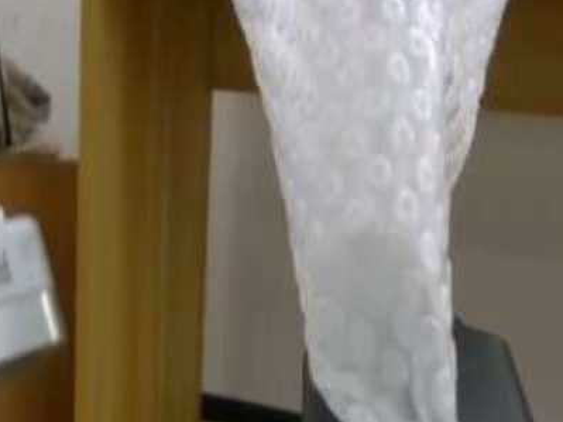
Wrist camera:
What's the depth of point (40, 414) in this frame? approx. 114.1 cm
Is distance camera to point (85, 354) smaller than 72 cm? no
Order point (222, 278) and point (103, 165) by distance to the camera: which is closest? point (103, 165)
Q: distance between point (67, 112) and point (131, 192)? approx. 48.8 cm
